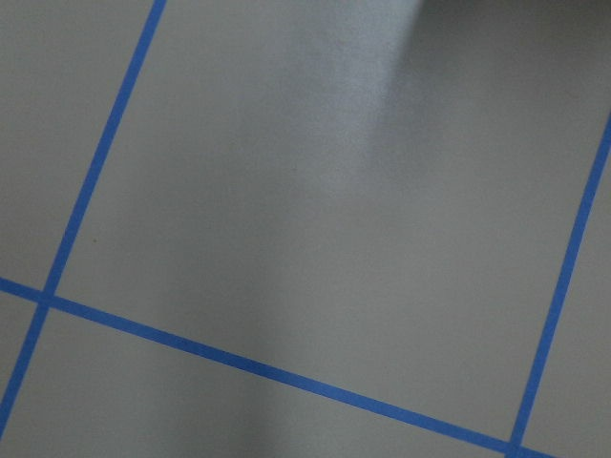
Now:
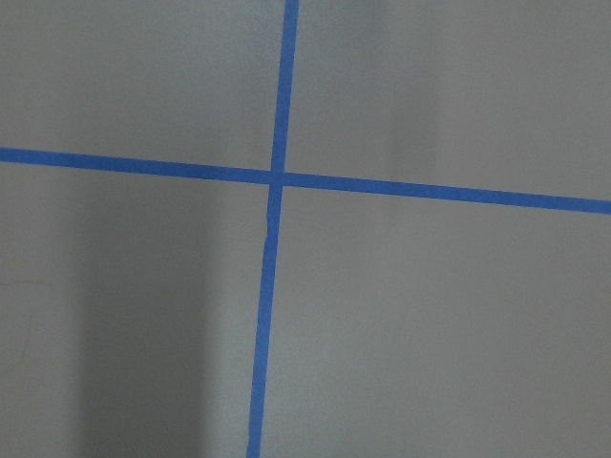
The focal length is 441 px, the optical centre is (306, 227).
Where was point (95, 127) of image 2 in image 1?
[370, 372]
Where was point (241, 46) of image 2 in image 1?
[507, 329]
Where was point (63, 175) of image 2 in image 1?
[332, 407]
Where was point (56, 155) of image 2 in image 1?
[331, 388]
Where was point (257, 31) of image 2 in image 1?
[523, 319]
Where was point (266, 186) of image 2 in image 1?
[503, 456]
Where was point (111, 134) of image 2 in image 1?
[381, 380]
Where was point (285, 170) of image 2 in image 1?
[522, 445]
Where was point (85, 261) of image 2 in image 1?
out of view
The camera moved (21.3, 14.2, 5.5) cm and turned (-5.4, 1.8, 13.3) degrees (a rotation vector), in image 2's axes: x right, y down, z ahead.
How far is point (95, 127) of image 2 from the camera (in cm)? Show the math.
In image 1: (370, 372)
Lens distortion: small
With the camera's turn undone = (370, 372) rotated by (5.4, -1.8, -13.3) degrees = (381, 311)
Shift in x = 381 - 95 = 286 px
Pixels from centre = 381 - 306 = 75 px
Depth = (focal length × move right - pixels from centre × move ahead) / shift = (441 × 21.3 - 75 × 5.5) / 286 = (9393.3 - 412.5) / 286 = 8980.8 / 286 = 31.4 cm
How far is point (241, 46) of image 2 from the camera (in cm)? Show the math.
In image 1: (507, 329)
Lens distortion: small
With the camera's turn undone = (507, 329) rotated by (5.4, -1.8, -13.3) degrees = (501, 239)
Shift in x = 501 - 241 = 260 px
Pixels from centre = 501 - 306 = 195 px
Depth = (focal length × move right - pixels from centre × move ahead) / shift = (441 × 21.3 - 195 × 5.5) / 260 = (9393.3 - 1072.5) / 260 = 8320.8 / 260 = 32.0 cm
